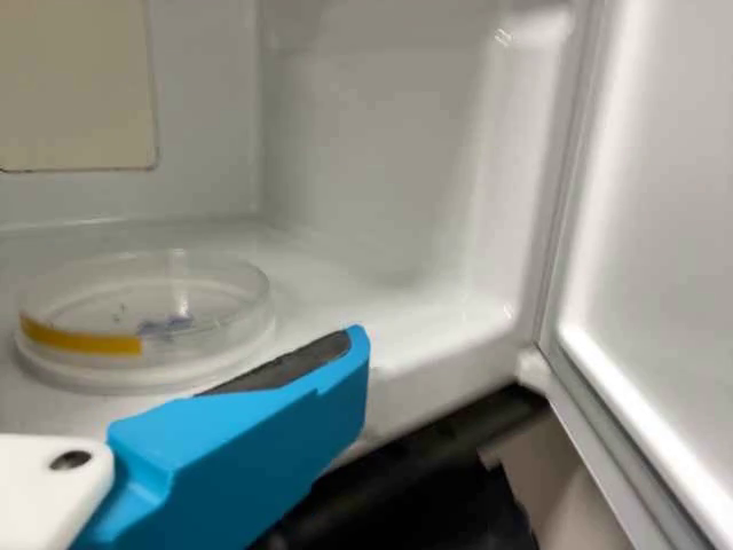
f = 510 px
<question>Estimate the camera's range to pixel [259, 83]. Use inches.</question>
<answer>It's roughly 14.0 inches from the lens.</answer>
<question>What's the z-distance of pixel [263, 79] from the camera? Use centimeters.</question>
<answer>It's about 35.5 centimeters away.</answer>
